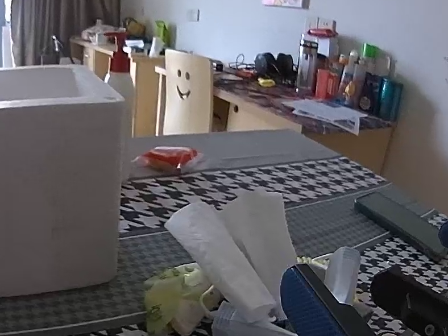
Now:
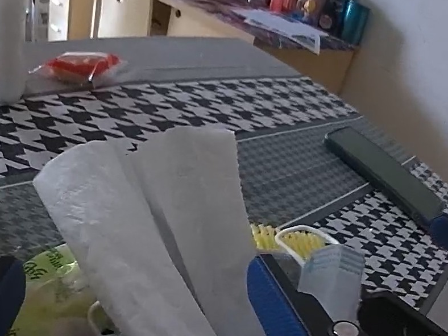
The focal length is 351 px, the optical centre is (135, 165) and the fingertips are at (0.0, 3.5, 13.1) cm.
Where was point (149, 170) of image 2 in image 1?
[231, 218]
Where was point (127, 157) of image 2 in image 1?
[217, 212]
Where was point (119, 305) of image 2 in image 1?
[224, 278]
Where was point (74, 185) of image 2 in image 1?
[193, 223]
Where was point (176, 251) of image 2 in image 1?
[250, 260]
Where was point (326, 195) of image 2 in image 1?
[353, 242]
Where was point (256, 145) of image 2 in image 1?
[302, 211]
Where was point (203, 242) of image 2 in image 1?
[266, 255]
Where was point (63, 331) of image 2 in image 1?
[186, 307]
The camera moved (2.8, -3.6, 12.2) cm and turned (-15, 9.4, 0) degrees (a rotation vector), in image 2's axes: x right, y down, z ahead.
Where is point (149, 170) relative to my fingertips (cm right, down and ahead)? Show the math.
Match in image 1: (231, 218)
Lens distortion: small
Without the rotation = (231, 218) rotated by (15, -9.4, 0) degrees = (171, 125)
Parallax in y = 125 − 170 = -45 px
Pixels from centre = 125 − 165 = -40 px
Depth = (focal length × move down − pixels from centre × move ahead) / parallax = (351 × (-3.6) − (-40) × 12.2) / (-45) = (-1263.6 − (-488)) / (-45) = -775.6 / (-45) = 17.2 cm
Right of the camera = (x − centre x) × depth / focal length = (149 − 135) × 17.2 / 351 = 0.7 cm
Down from the camera = (y − centre y) × depth / focal length = (170 − 165) × 17.2 / 351 = 0.2 cm
Offset = (right, down, depth) − fingertips = (0.7, 0.2, 17.2) − (0.0, 3.5, 13.1) = (0.7, -3.3, 4.1) cm
Between the fingers? no
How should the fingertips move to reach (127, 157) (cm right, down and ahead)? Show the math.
Match in image 1: (217, 212)
Lens distortion: small
Without the rotation = (217, 212) rotated by (15, -9.4, 0) degrees = (158, 119)
Parallax in y = 119 − 157 = -38 px
Pixels from centre = 119 − 165 = -46 px
Depth = (focal length × move down − pixels from centre × move ahead) / parallax = (351 × (-3.6) − (-46) × 12.2) / (-38) = (-1263.6 − (-561.2)) / (-38) = -702.4 / (-38) = 18.5 cm
Right of the camera = (x − centre x) × depth / focal length = (127 − 135) × 18.5 / 351 = -0.4 cm
Down from the camera = (y − centre y) × depth / focal length = (157 − 165) × 18.5 / 351 = -0.4 cm
Offset = (right, down, depth) − fingertips = (-0.4, -0.4, 18.5) − (0.0, 3.5, 13.1) = (-0.4, -3.9, 5.4) cm
Between the fingers? no
